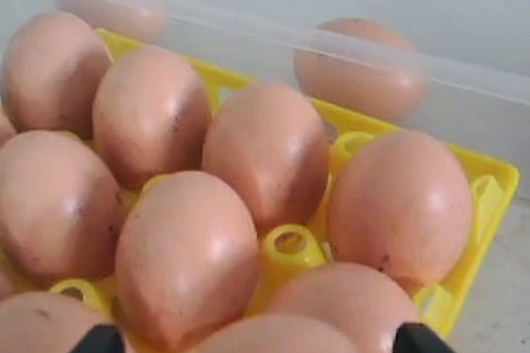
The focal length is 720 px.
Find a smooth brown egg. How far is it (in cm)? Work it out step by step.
Position in the image: (267, 140)
Edge pixels: (226, 102), (318, 203)
Span in pixels = √((318 - 226)² + (203 - 102)²) = 137 px
Real span ≈ 4.4 cm
Depth = focal length × real span / span in pixels = 720 × 4.4 / 137 = 23.1 cm
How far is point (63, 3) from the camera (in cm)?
32.3
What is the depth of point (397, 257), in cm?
20.1
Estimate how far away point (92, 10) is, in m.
0.318
